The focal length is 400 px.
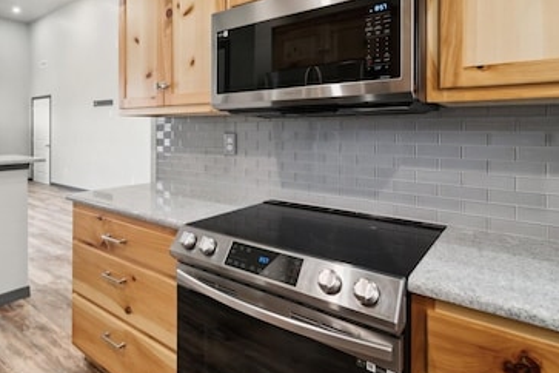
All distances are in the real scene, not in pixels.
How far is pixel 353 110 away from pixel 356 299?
29.5 inches

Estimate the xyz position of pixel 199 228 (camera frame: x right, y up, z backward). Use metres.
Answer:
(-0.30, -0.15, -1.44)

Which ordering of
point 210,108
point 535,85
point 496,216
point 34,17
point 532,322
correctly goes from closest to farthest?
1. point 532,322
2. point 535,85
3. point 496,216
4. point 210,108
5. point 34,17

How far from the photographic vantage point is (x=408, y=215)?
1.69 metres

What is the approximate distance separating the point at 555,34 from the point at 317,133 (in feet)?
3.12

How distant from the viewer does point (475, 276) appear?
3.67 ft

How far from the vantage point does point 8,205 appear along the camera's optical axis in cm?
271

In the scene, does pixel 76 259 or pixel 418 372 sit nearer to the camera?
pixel 418 372

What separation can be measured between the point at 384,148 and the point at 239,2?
882 mm

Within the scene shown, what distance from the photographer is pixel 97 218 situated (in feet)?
6.17

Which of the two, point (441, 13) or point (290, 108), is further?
point (290, 108)

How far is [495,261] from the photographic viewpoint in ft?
4.12

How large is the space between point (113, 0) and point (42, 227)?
384 centimetres

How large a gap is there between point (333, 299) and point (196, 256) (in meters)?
0.51

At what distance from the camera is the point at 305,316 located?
1171 mm

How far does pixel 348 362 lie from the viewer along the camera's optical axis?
114cm

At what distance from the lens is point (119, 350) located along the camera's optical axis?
190cm

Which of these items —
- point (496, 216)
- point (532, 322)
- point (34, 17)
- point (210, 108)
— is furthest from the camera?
point (34, 17)

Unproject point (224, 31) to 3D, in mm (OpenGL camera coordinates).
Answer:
(-245, 675, -1631)

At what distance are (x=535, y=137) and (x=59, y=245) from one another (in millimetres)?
4311

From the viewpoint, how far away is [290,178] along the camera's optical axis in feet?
6.55

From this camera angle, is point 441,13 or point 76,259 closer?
point 441,13

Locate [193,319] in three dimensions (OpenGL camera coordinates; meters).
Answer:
(-0.32, -0.47, -1.48)
